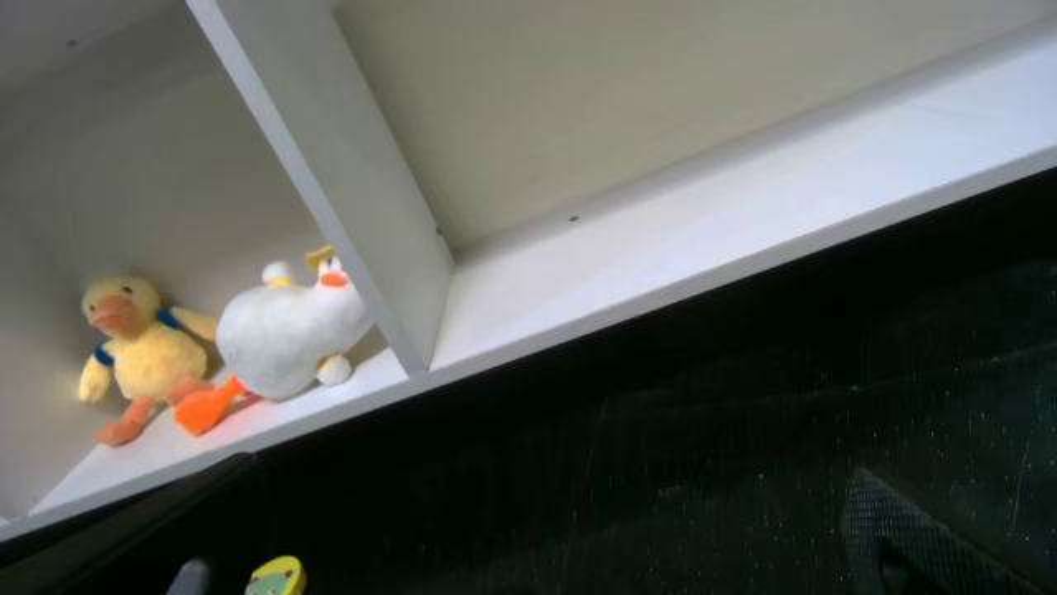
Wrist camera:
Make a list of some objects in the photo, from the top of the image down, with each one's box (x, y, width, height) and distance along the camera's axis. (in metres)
white plush duck: [177, 246, 195, 189]; 0.339 m
yellow plush duck: [78, 276, 138, 170]; 0.430 m

